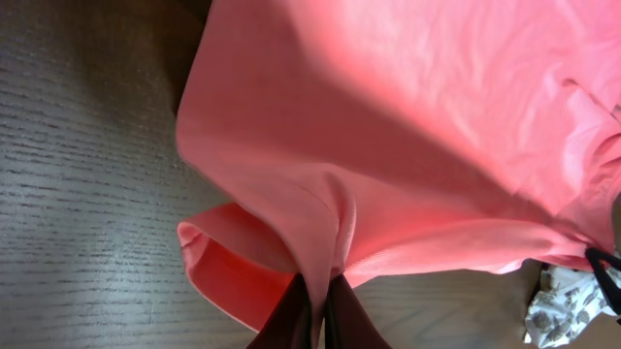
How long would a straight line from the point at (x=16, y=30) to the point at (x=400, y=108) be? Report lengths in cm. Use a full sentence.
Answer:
The direct distance between the point at (x=16, y=30) and the point at (x=400, y=108) works out to 19.6 cm.
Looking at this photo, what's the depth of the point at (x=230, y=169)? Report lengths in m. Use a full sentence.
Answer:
Seen from the camera, the point at (x=230, y=169) lies at a depth of 0.162 m.
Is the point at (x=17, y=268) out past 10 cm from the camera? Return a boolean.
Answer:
true
